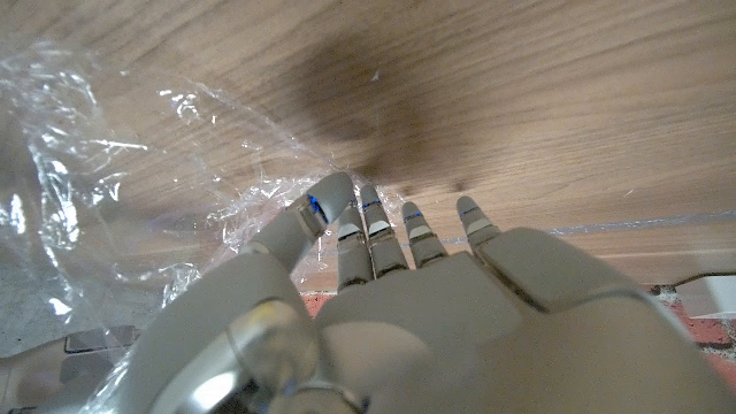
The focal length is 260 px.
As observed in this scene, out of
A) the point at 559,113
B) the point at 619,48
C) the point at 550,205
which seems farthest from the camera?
the point at 550,205

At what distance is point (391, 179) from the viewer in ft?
0.643

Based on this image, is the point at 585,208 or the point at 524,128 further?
the point at 585,208

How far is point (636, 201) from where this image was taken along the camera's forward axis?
0.202m

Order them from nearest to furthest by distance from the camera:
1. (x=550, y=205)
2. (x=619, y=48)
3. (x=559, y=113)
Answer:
(x=619, y=48) < (x=559, y=113) < (x=550, y=205)

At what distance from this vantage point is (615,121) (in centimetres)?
13.7

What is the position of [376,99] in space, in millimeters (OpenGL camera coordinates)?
(7, 55, -133)

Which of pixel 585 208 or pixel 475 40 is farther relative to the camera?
pixel 585 208

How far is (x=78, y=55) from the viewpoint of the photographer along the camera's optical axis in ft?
0.389

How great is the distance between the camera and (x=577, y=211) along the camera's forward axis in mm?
221

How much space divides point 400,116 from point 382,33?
1.71 inches

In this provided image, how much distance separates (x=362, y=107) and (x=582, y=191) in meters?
0.181

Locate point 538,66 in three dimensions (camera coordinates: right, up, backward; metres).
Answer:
(0.078, 0.060, -0.113)

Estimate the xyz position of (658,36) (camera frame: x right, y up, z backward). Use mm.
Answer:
(115, 64, -100)

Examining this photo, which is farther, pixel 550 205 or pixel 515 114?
pixel 550 205

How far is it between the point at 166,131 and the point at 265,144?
0.056 metres

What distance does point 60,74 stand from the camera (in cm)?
12.0

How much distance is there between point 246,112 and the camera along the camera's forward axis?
0.446 feet

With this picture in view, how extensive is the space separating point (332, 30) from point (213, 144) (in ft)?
0.324

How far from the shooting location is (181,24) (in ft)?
0.353

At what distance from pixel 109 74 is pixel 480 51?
16.6cm

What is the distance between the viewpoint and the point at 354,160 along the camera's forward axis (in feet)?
0.581

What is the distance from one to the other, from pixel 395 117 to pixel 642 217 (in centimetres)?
24.7
